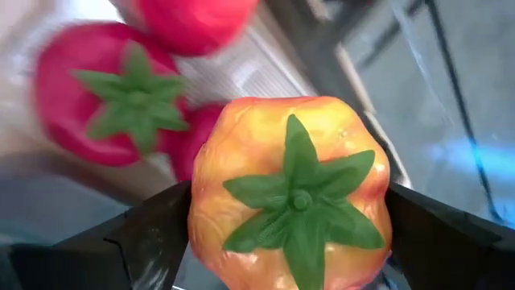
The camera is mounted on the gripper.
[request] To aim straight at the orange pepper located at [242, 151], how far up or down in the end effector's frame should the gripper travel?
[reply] Up 2.4 centimeters.
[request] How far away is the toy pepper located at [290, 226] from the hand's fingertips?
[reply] Approx. 3.1 centimeters.
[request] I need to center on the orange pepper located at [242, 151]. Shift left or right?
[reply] Left.
